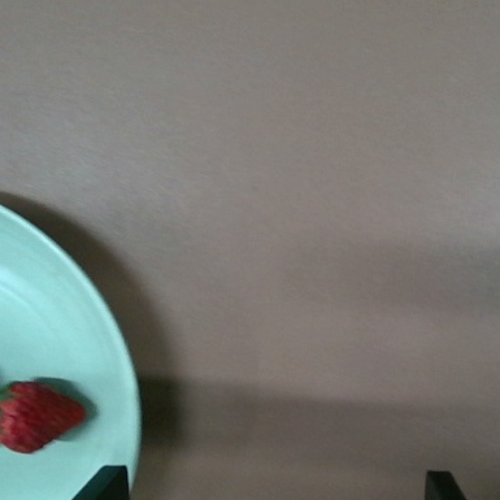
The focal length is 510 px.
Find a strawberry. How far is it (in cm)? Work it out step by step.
Position in the image: (29, 413)
Opposite edges: (18, 451), (50, 387)
Size in pixels = sqrt((50 - 18)**2 + (451 - 387)**2) = 72 px
Actual size ~ 2.9 cm
Depth = focal length * actual size / size in pixels = 510 * 2.9 / 72 = 20.5 cm
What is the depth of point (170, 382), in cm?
24.1
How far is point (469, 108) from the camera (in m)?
0.222
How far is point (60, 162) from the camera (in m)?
0.226
